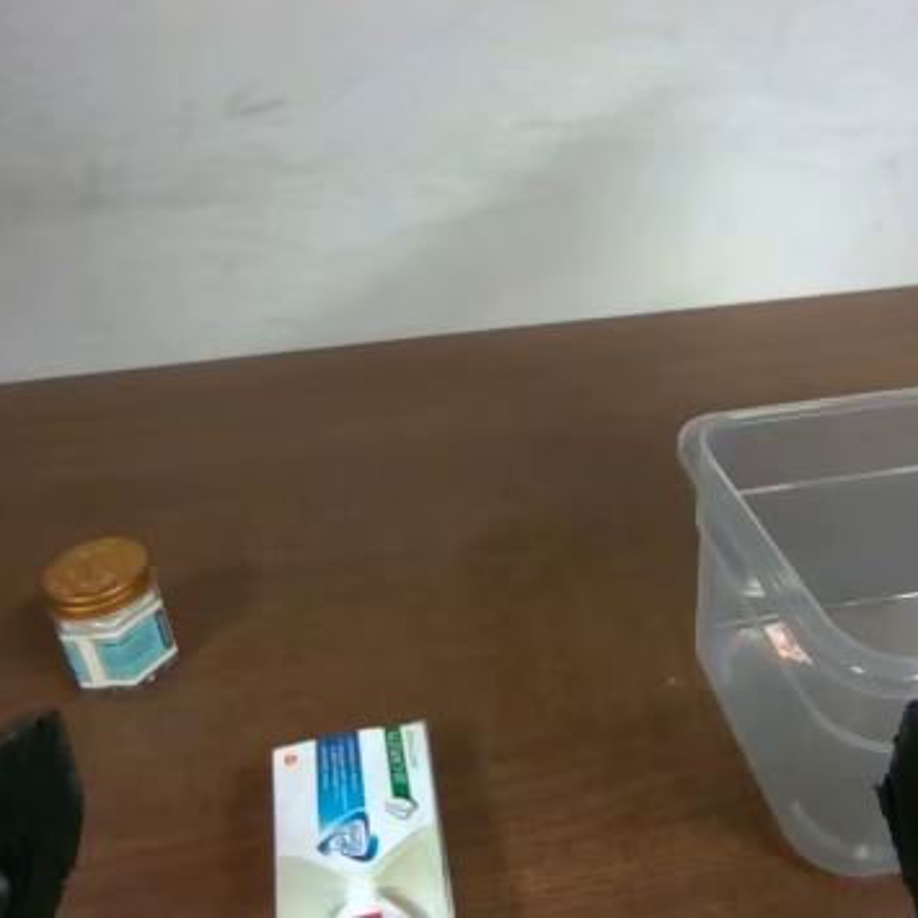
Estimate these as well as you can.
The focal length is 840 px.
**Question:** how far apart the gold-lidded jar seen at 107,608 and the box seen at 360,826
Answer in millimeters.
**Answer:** 133

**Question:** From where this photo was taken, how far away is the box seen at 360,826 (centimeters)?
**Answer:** 24.5

